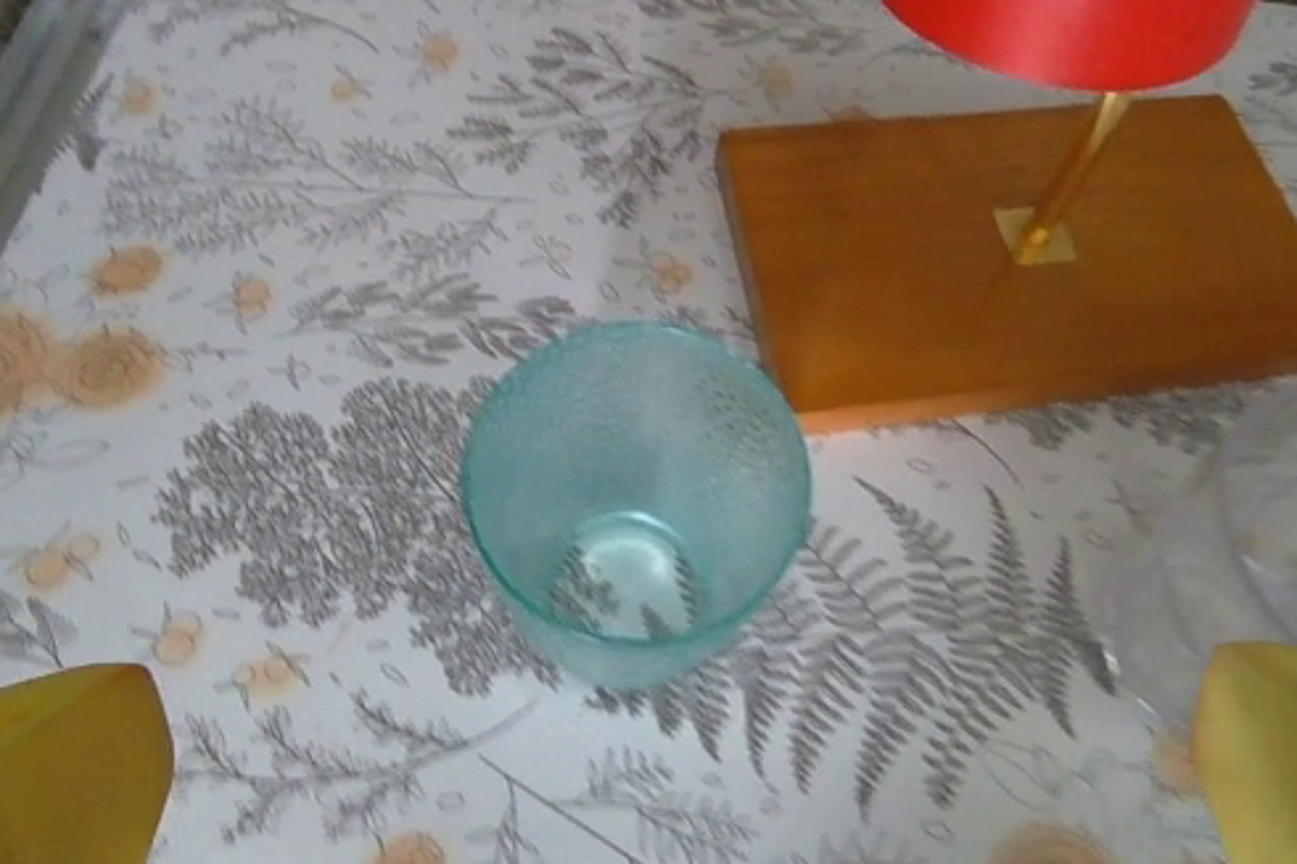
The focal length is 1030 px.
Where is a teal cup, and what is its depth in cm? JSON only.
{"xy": [637, 495], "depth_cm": 31.2}
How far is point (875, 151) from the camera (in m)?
0.388
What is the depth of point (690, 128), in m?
0.411
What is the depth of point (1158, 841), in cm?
28.5
